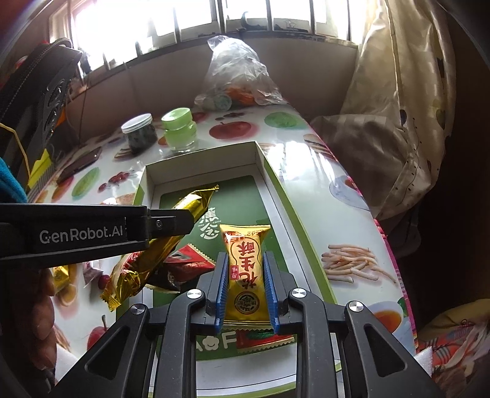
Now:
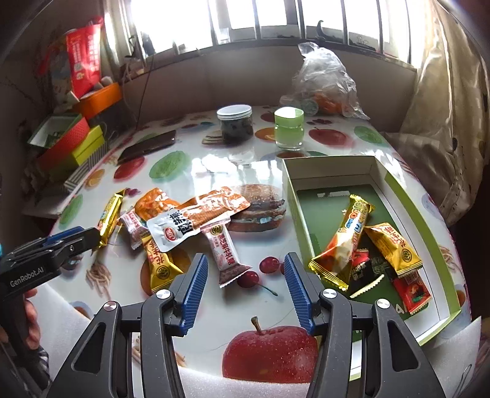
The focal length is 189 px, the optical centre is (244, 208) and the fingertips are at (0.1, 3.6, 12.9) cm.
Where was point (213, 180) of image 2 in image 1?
[108, 193]
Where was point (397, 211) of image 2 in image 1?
[277, 205]
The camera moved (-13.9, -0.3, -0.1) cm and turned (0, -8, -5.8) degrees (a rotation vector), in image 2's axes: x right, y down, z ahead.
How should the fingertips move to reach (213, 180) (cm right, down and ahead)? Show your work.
Same point in image 1: (108, 193)
Lens distortion: too large to triangulate
Depth by eye: about 28.3 cm
Right of the camera = (x - centre x) * depth / focal length = (213 - 244) * 28.3 / 189 = -4.6 cm
Down from the camera = (y - centre y) * depth / focal length = (180 - 208) * 28.3 / 189 = -4.2 cm
Offset = (right, down, depth) - fingertips = (-4.6, -4.2, 28.3) - (0.1, 3.6, 12.9) = (-4.7, -7.8, 15.4) cm
Between the fingers? no
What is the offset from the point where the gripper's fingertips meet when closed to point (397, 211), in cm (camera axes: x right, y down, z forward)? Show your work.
Same point in image 1: (277, 205)
Lens distortion: too large to triangulate
Depth by eye: about 18.8 cm
Right of the camera: about 20.1 cm
Down from the camera: about 0.4 cm
Offset = (right, down, depth) - fingertips = (20.1, 0.4, 18.8) - (0.1, 3.6, 12.9) = (20.0, -3.2, 5.9) cm
Between the fingers? no
